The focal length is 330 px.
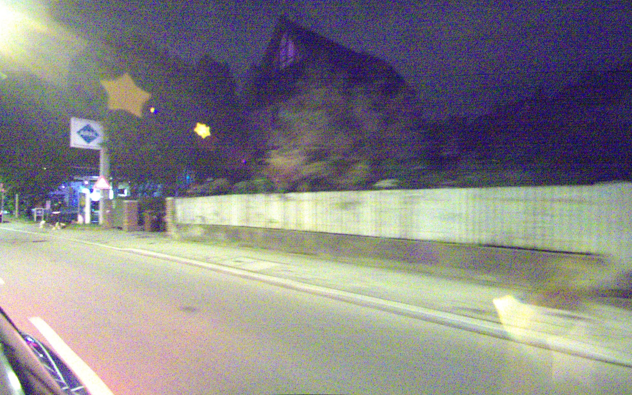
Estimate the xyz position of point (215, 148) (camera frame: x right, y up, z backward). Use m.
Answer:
(-8.50, 4.12, -29.19)

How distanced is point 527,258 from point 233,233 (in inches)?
297

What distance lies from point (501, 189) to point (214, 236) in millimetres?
8357

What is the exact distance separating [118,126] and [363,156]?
55.2 feet

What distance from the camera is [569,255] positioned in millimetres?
4695

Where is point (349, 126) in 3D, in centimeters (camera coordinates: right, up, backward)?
(93, 163, -785)

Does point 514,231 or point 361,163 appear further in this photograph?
point 361,163

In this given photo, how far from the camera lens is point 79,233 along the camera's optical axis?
16.6m

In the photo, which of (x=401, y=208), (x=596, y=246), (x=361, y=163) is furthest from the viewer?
(x=361, y=163)

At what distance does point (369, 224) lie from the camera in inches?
275

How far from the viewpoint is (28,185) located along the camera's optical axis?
27.9 m

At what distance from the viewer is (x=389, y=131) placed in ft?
26.5

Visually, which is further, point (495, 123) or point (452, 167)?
point (495, 123)

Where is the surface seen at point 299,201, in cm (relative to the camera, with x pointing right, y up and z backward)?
(-30, -12, -836)

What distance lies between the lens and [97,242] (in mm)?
12826

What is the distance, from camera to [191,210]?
1190 centimetres

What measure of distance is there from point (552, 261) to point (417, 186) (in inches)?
111

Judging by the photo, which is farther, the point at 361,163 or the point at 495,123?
the point at 495,123

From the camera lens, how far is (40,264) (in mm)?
8219

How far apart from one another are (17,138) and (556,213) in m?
36.0

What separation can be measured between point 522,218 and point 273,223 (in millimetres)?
5966

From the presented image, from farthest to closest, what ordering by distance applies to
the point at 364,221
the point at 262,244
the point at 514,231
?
1. the point at 262,244
2. the point at 364,221
3. the point at 514,231

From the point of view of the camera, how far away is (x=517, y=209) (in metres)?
5.24
